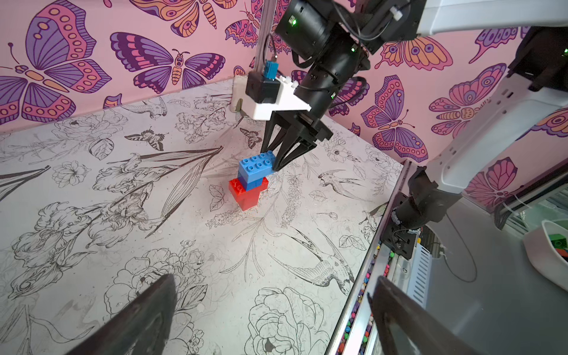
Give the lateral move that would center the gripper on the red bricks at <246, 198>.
left 2.0 in

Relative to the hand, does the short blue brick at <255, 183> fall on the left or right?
left

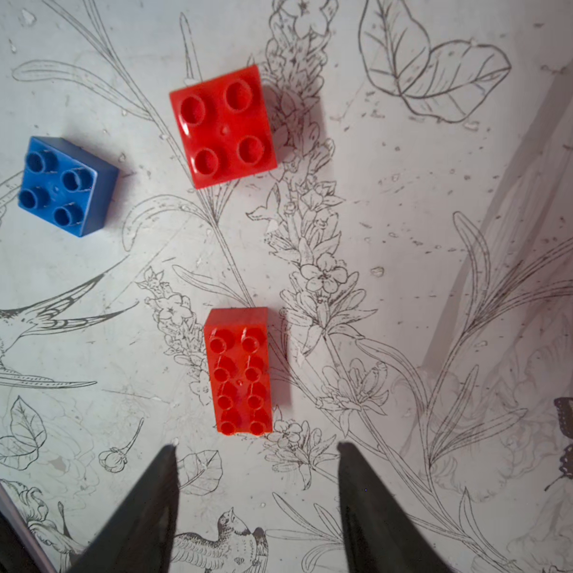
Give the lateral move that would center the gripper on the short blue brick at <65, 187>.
left 3.3 in

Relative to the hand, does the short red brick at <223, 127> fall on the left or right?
left

